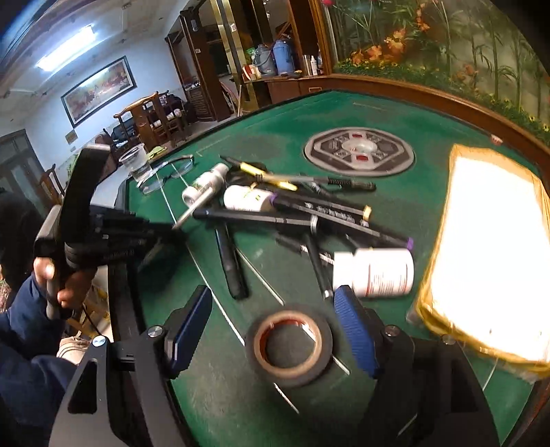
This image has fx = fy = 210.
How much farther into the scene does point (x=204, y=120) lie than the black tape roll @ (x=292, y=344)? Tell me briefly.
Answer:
by 146 inches
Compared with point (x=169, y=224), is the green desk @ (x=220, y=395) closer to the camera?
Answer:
yes
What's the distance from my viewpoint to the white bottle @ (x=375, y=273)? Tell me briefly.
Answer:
5 inches.
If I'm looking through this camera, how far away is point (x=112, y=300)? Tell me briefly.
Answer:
About 7 inches.
